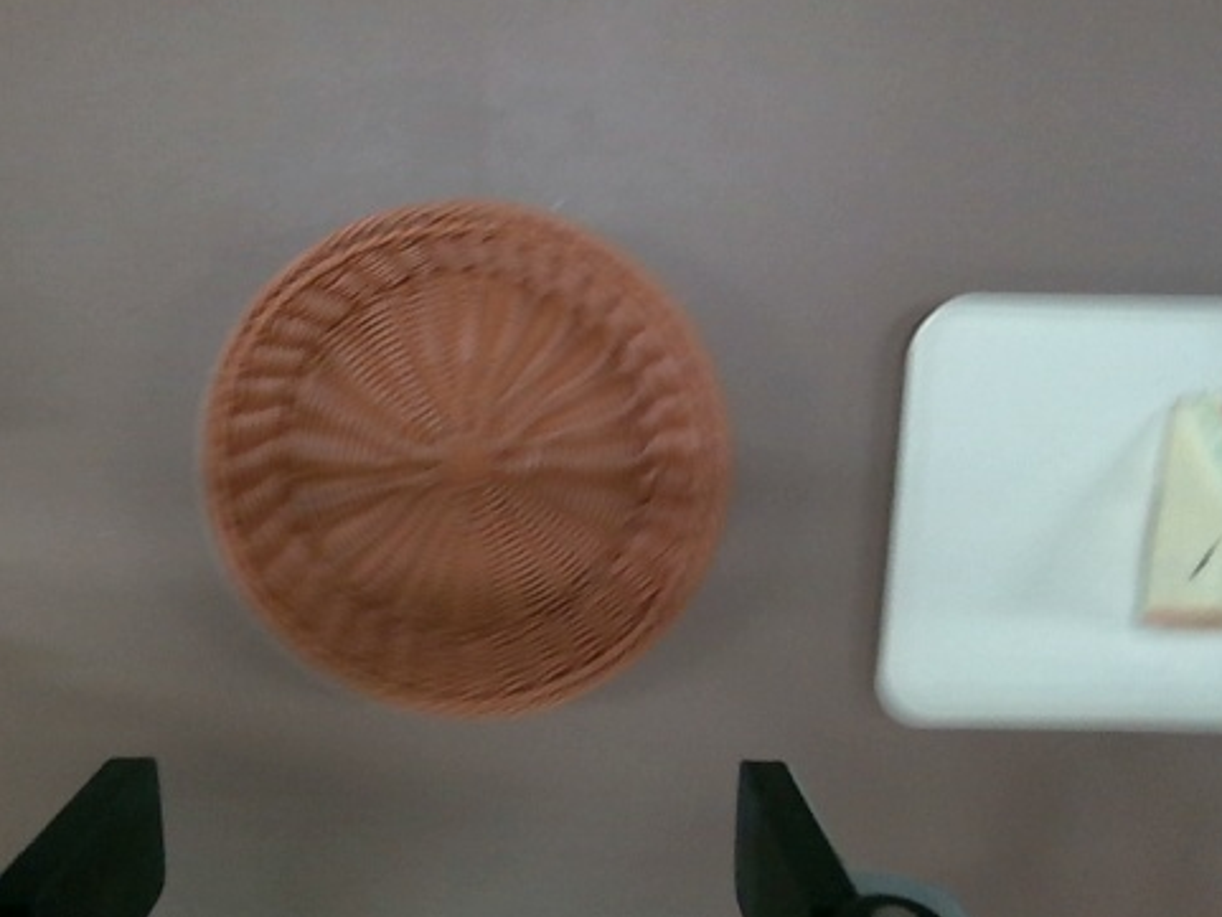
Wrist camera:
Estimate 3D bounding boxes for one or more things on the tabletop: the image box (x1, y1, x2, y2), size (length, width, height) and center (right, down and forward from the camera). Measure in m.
1. brown wicker basket: [203, 201, 729, 716], [0.283, 0.283, 0.055], [-0.085, 0.002, 0.570] m

